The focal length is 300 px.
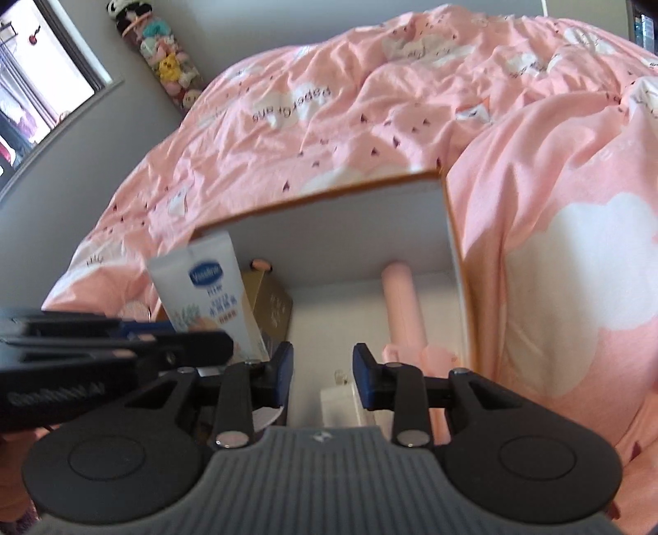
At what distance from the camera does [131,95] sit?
4.778ft

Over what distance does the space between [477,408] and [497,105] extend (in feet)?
1.523

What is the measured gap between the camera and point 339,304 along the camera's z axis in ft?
0.960

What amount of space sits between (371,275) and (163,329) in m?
0.195

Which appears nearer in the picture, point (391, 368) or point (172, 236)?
point (391, 368)

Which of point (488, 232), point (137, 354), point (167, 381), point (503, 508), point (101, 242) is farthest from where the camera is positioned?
point (101, 242)

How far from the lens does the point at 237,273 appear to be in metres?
0.173

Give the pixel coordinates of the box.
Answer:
(450, 247)

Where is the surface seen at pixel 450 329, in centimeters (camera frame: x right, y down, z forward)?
(10.3, 4.2, 23.3)

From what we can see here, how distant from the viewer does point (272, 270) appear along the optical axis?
30.4 centimetres

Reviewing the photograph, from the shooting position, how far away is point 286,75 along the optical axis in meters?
0.566

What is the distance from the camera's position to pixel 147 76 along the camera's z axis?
1.539 meters

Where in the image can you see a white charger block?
[339,405]

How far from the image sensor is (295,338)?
29.0 centimetres

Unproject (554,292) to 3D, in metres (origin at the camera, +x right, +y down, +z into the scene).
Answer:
(0.138, 0.009, 0.147)

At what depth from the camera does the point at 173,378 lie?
82mm

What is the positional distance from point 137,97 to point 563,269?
7.402 ft

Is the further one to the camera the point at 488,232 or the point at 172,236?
the point at 172,236

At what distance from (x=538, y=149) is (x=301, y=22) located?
1.899m
